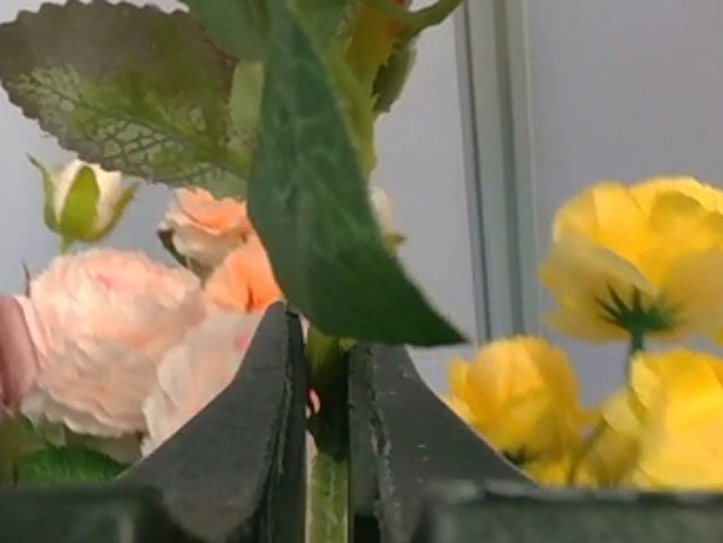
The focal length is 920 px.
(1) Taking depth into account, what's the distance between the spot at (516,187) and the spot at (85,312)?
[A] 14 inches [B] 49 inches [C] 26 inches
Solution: [A]
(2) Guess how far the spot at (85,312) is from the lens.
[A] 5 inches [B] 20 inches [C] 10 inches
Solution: [C]
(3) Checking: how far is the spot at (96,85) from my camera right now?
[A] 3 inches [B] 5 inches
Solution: [B]
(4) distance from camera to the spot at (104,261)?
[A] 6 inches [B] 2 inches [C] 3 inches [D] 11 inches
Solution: [D]
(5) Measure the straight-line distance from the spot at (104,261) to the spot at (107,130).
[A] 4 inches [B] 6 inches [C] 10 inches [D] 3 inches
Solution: [B]
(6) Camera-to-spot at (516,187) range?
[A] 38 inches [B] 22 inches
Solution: [B]
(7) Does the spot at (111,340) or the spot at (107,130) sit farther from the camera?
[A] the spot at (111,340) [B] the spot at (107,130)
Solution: [A]
